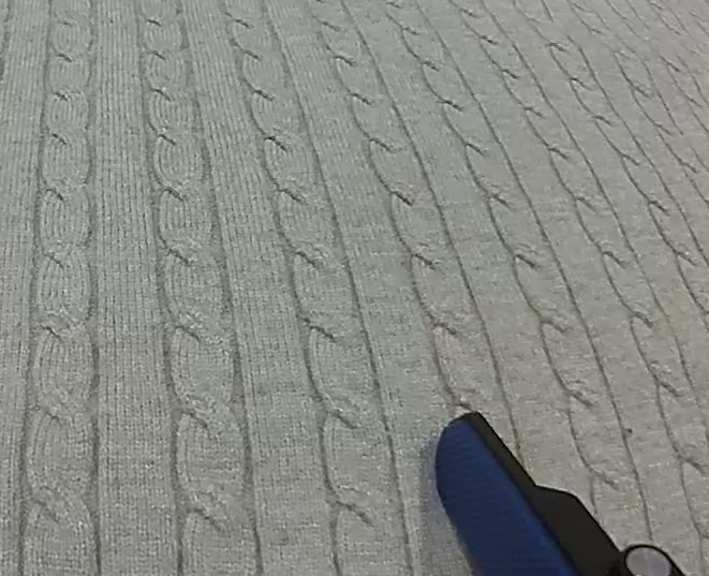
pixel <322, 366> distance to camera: 12.9 centimeters
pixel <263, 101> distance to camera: 17.4 centimeters
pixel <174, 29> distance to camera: 19.0 centimeters
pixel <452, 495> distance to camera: 11.3 centimeters
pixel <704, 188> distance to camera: 19.5 centimeters
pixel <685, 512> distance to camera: 12.6 centimeters
